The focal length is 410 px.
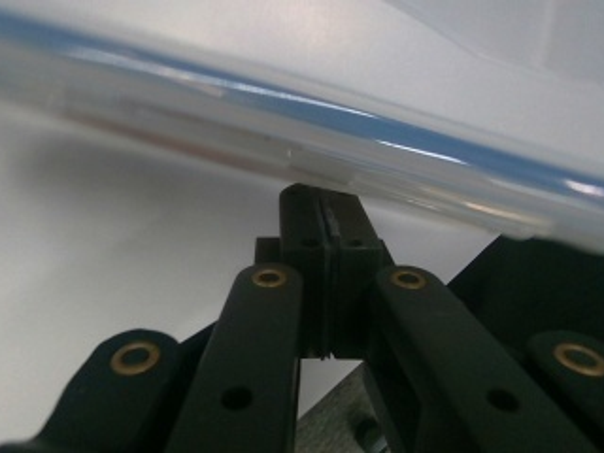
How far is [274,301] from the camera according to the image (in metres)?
0.074

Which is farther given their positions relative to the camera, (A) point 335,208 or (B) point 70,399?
(A) point 335,208

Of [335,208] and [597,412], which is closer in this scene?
[597,412]

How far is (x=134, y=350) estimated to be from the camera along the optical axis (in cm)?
6.4

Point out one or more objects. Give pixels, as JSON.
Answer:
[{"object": "clear container", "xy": [378, 104]}]

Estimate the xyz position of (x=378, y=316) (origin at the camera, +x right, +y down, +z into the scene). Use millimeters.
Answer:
(15, 17, 79)

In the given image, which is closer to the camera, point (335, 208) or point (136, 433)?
point (136, 433)

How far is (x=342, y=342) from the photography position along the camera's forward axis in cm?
9.0

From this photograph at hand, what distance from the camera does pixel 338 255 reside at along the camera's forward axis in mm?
87

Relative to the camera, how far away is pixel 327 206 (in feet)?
0.367

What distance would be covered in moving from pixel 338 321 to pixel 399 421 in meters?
0.024

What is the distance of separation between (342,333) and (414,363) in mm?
27

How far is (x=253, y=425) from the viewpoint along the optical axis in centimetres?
4.9

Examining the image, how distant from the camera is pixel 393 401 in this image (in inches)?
2.99

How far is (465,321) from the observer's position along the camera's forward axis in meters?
0.069

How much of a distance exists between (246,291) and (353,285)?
24 mm

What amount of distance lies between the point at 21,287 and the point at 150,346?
0.383 ft

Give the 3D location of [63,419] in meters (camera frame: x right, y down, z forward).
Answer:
(-0.030, 0.024, 0.050)
